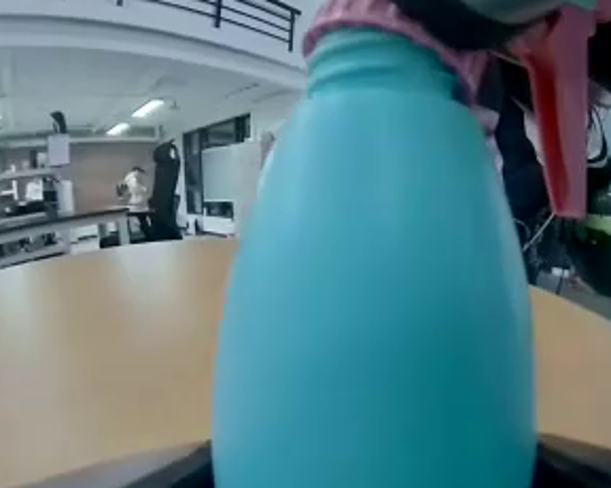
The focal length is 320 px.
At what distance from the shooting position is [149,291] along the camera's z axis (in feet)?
1.224

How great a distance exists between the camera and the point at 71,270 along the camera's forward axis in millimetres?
488

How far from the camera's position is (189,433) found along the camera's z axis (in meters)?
0.145

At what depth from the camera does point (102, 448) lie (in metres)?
0.133

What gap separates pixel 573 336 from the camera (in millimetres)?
212

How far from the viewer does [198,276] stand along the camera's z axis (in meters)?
0.422

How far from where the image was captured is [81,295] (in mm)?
361

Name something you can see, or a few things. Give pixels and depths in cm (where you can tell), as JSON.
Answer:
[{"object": "pink collar", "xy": [389, 20], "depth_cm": 5.5}, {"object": "teal spray bottle", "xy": [372, 380]}]
